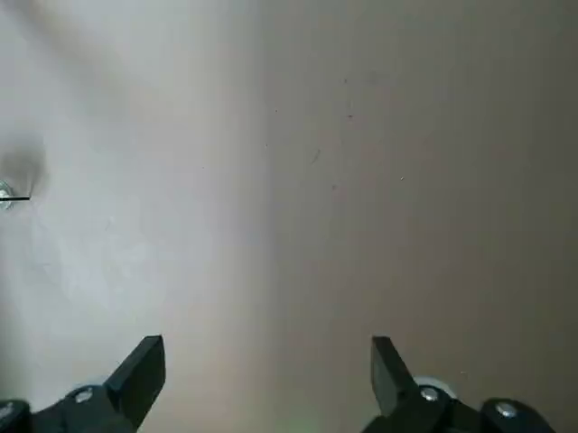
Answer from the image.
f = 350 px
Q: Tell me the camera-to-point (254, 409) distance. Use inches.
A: About 26.0 inches from the camera.
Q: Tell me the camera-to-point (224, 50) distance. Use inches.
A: About 22.1 inches from the camera.
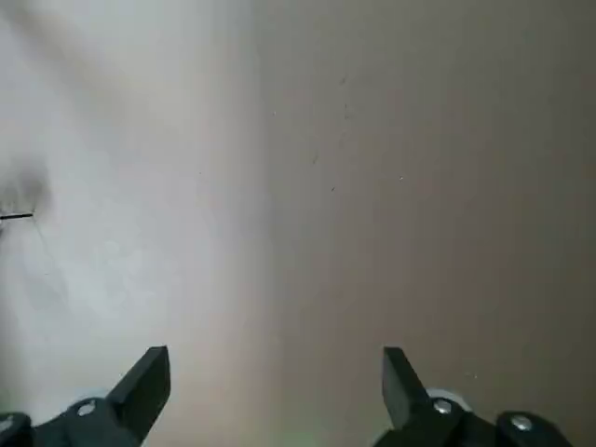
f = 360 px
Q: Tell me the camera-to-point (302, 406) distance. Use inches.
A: About 26.0 inches from the camera.
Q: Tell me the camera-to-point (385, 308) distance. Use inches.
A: About 24.5 inches from the camera.
